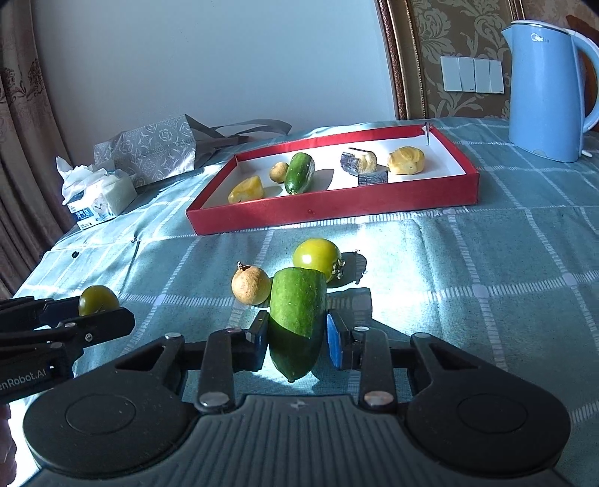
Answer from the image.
The small brown round fruit seen at (x=250, y=287) appears at a camera distance of 19.6 centimetres.
The distance between the camera and the light green tomato seen at (x=316, y=257) comes out to 19.5 centimetres.
The camera depth at the green cucumber seen at (x=298, y=311) is 12.5 centimetres.
The light green tomato seen at (x=316, y=257) and the green cucumber seen at (x=298, y=311) are 7.5 centimetres apart.
In camera coordinates, the spot at pixel (x=500, y=149) has a depth of 33.7 centimetres.
